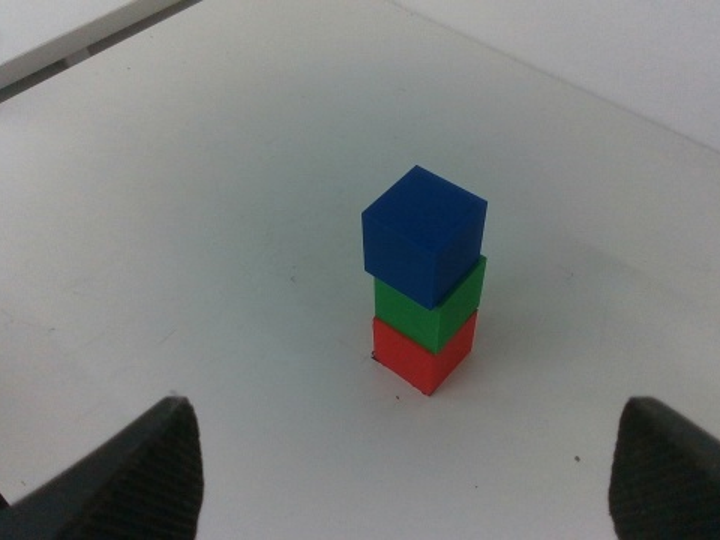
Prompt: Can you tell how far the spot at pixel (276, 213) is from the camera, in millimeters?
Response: Approximately 570 mm.

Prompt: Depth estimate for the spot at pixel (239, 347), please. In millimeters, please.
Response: Close to 495 mm.

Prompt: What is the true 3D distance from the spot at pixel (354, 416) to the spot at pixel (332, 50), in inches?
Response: Looks like 16.4 in.

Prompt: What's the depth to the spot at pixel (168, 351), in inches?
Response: It's 19.5 in away.

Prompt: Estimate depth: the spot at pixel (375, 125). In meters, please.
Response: Maybe 0.635 m.

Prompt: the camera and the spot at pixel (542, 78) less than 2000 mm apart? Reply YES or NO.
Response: YES

